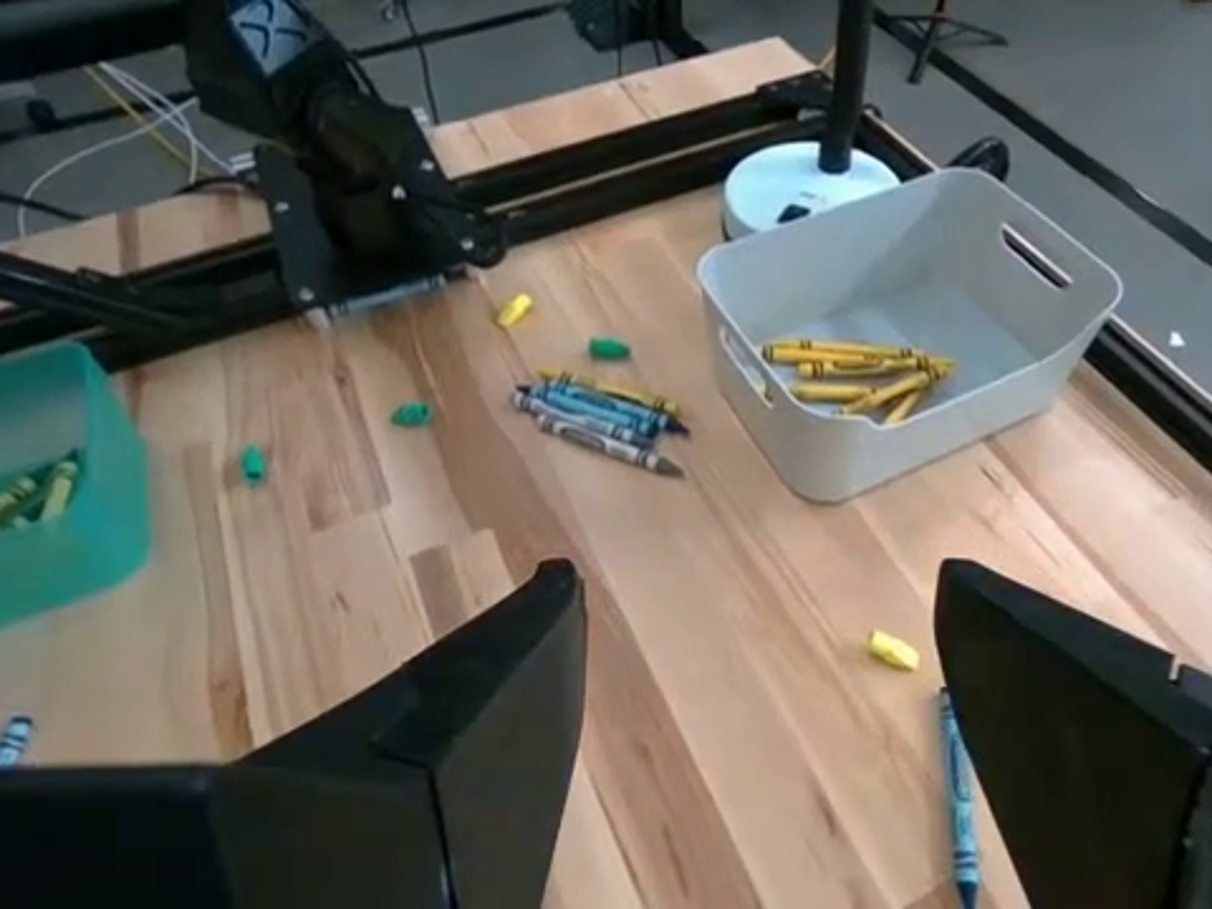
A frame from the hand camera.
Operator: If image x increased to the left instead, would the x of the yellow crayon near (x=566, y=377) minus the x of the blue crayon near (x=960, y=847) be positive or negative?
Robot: positive
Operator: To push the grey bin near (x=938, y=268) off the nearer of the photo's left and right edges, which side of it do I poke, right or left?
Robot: left
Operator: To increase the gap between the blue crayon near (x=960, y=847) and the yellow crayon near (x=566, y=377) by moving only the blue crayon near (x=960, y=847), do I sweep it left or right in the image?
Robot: right
